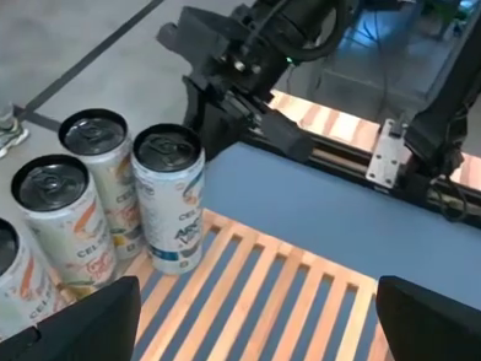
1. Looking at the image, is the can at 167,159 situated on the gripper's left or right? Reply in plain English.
Hmm, left.
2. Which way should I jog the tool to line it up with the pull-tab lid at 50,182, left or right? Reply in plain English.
Hmm, left.
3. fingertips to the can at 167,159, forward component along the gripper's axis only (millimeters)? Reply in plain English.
Approximately 218mm.
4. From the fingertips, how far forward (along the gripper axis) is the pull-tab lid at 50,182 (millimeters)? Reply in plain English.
189mm more.
